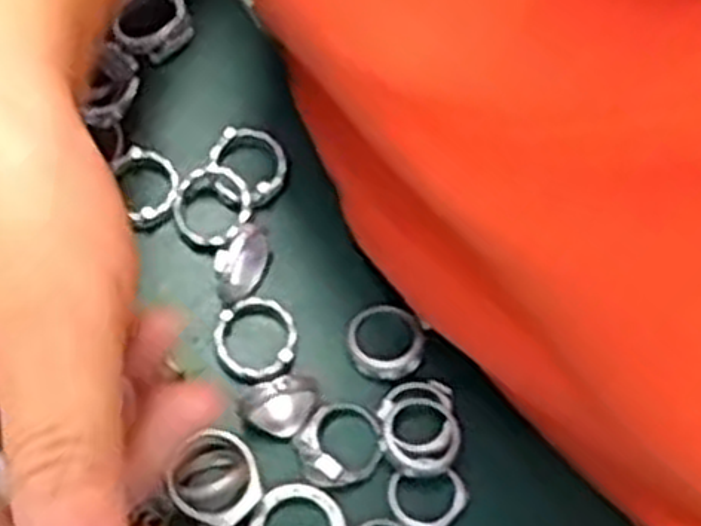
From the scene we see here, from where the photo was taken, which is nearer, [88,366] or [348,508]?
[88,366]

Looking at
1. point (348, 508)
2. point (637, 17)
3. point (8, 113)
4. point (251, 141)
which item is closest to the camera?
point (637, 17)

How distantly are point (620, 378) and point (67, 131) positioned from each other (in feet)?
0.387

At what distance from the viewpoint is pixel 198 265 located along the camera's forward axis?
0.318 m

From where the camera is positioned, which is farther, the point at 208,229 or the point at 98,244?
the point at 208,229

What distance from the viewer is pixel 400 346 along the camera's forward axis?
0.310 metres

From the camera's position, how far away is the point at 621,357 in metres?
0.213

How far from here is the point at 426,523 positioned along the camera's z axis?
297mm

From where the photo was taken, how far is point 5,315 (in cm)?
19.1

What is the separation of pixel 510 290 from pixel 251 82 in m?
0.145

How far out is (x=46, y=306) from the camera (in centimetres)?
19.4

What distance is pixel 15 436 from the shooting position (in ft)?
0.633

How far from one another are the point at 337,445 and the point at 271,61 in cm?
12.7

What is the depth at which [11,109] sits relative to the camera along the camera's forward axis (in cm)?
20.5

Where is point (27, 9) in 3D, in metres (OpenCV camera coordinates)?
(-0.066, -0.052, 0.218)

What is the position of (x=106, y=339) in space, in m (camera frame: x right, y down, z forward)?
(-0.045, 0.014, 0.197)

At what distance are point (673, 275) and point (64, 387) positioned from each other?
10.9 centimetres

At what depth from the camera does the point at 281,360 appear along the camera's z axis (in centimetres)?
30.5

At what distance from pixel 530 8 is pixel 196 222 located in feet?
0.507

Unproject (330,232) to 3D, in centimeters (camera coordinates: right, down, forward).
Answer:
(-0.6, -0.9, 33.1)

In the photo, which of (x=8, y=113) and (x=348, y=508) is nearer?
(x=8, y=113)

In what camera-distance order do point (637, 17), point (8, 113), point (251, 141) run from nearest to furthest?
point (637, 17) → point (8, 113) → point (251, 141)
